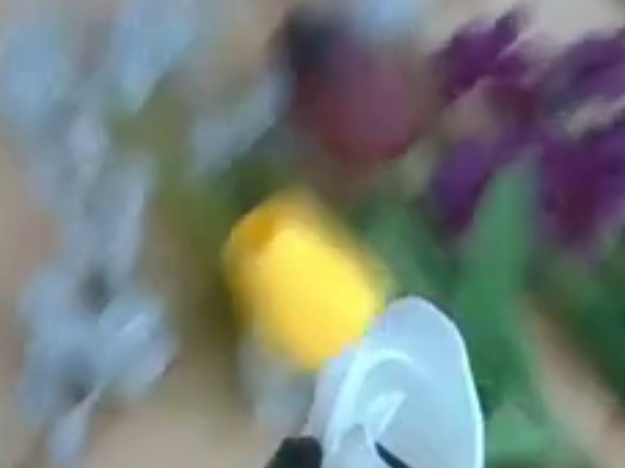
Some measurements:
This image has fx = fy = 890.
**Question:** Kindly provide the distance between the spot at pixel (364, 389) and the white tulip at (411, 403). In mm, please. Return JSON.
**Answer:** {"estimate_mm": 7}

**Question:** Kindly provide the distance between the spot at pixel (194, 378) and the spot at pixel (227, 282). In mm, please. Return JSON.
**Answer:** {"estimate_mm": 29}

**Question:** Kindly provide the distance between the spot at pixel (395, 147) and the spot at pixel (207, 353). In mm, please. Return JSON.
**Answer:** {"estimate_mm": 76}

**Question:** Kindly provide the distance between the spot at pixel (83, 78) and the spot at pixel (571, 422). In mm, please. Return JSON.
**Answer:** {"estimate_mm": 218}

**Question:** For this image, is the white tulip at (411, 403) less than 70 millimeters away from the camera? Return JSON.
**Answer:** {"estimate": false}

**Question:** Which one's further back, the spot at pixel (364, 389) or the spot at pixel (571, 422)? Return JSON.
**Answer:** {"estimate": "spot at pixel (571, 422)"}

